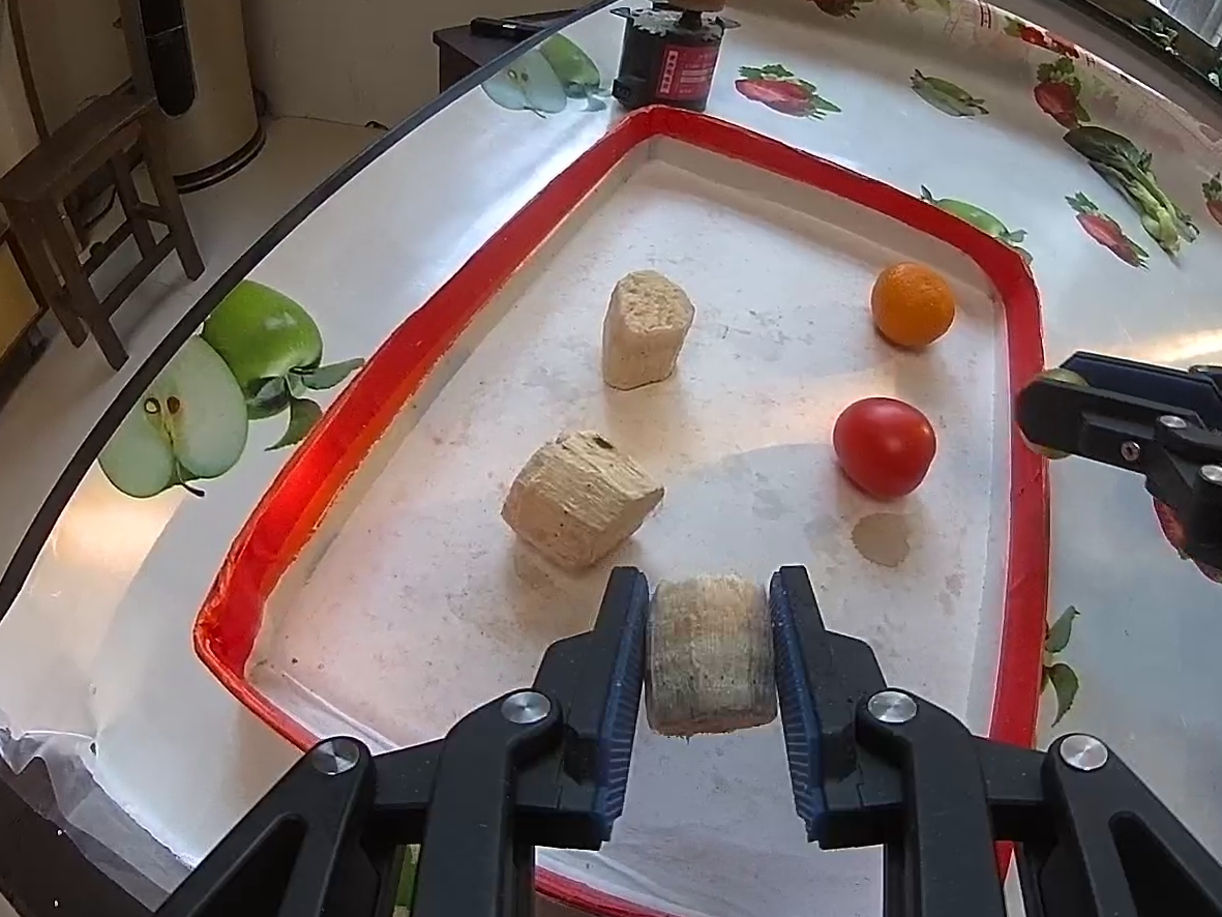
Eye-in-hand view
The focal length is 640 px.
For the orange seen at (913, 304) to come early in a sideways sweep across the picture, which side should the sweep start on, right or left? right
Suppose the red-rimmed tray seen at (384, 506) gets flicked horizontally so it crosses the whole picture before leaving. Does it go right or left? right
